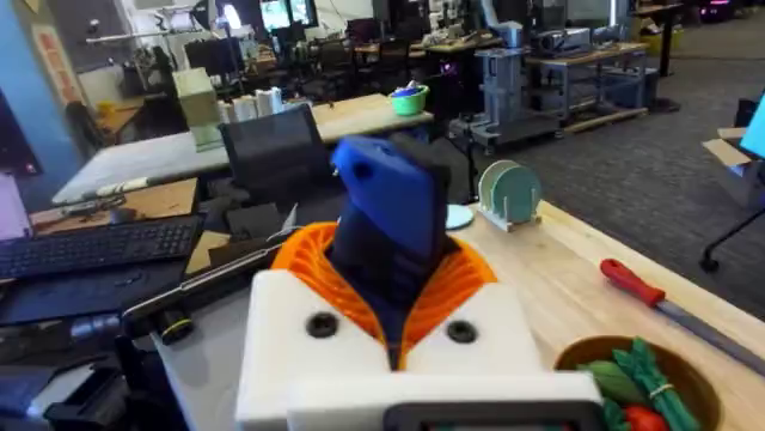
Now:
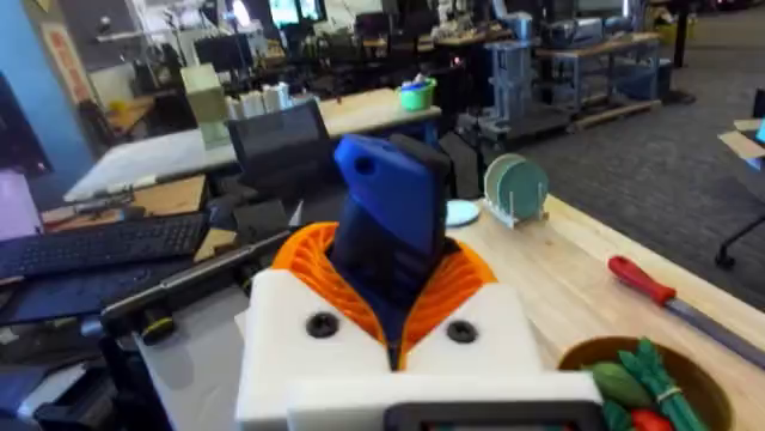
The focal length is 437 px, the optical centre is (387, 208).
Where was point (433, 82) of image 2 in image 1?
[425, 88]
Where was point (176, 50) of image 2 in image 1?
[166, 53]
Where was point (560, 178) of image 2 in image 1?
[549, 183]
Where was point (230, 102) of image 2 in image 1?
[222, 105]
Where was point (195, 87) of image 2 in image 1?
[187, 91]
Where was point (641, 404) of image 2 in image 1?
[634, 400]
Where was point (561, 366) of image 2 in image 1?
[558, 366]
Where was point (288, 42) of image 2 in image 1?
[280, 47]
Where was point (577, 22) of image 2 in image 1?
[566, 31]
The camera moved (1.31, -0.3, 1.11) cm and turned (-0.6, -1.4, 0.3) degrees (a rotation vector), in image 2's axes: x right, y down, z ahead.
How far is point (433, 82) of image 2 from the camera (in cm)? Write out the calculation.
In image 1: (425, 88)
Lens distortion: small
With the camera's turn undone = (425, 88) rotated by (0.6, 1.4, -0.3) degrees = (435, 83)
Shift in x = 435 - 433 = 2 px, too small to triangulate
Depth ~ 243.2 cm
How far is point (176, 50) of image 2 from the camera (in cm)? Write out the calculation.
In image 1: (166, 53)
Lens distortion: small
With the camera's turn undone = (166, 53) rotated by (0.6, 1.4, -0.3) degrees = (178, 51)
Shift in x = 178 - 176 = 2 px, too small to triangulate
Depth ~ 510.8 cm
